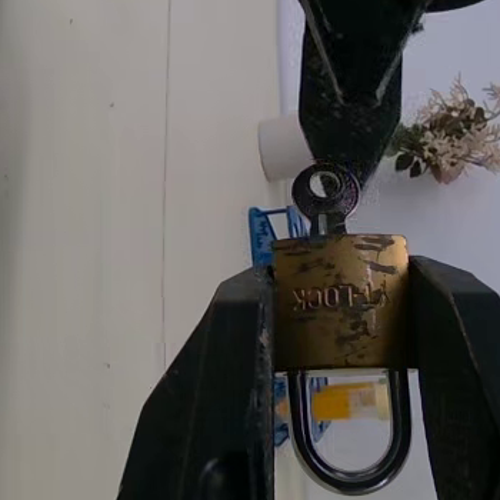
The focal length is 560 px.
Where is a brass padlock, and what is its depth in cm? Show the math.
Location: (340, 285)
Endpoints: (340, 234), (342, 367)
Apparent size = √((342 - 340)² + (367 - 234)²) = 133 px
Physical size ≈ 2.2 cm
Depth = focal length × physical size / apparent size = 560 × 2.2 / 133 = 9.3 cm
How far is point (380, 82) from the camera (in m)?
0.101
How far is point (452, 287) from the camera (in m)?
0.081
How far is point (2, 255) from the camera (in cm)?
20.9
